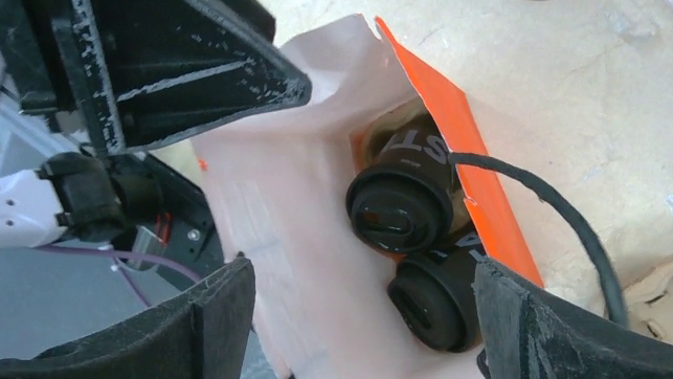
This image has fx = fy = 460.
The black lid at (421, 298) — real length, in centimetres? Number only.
7.9
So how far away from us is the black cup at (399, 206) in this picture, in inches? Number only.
13.8
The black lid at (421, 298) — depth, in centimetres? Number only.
36.2
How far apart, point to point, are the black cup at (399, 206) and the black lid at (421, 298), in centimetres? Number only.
7.6
